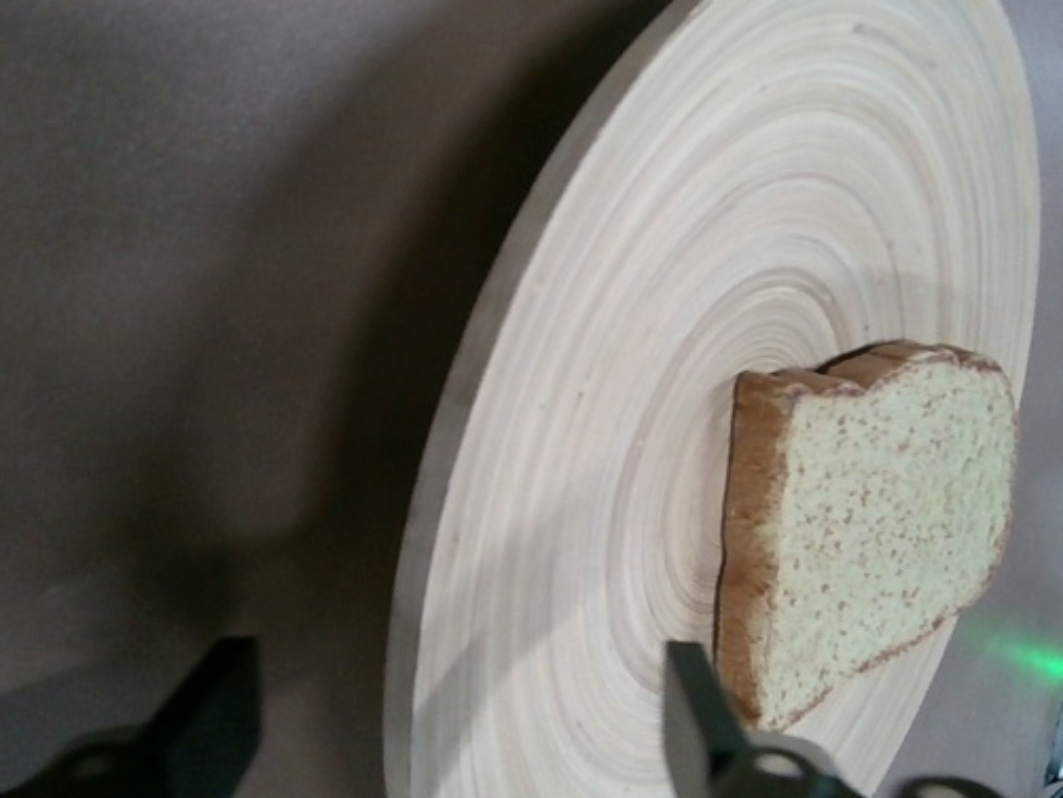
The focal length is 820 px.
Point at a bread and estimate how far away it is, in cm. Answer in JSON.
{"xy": [869, 492], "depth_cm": 26.6}
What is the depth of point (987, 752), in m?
0.71
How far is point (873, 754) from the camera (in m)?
0.31
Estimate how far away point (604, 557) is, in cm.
20.9
